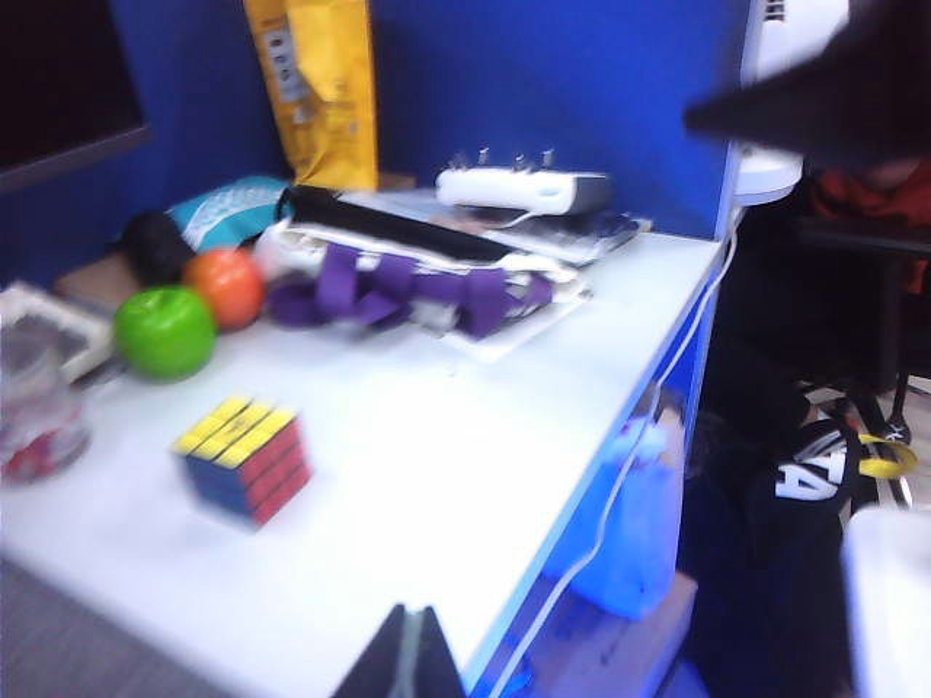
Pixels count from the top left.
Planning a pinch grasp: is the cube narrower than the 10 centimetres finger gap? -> Yep
